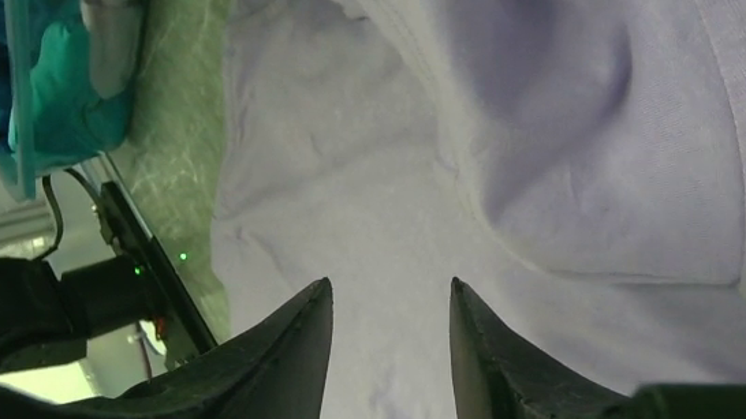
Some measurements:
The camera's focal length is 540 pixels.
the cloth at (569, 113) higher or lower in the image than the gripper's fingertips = Higher
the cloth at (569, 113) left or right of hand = Right
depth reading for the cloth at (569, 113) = 0.153 m
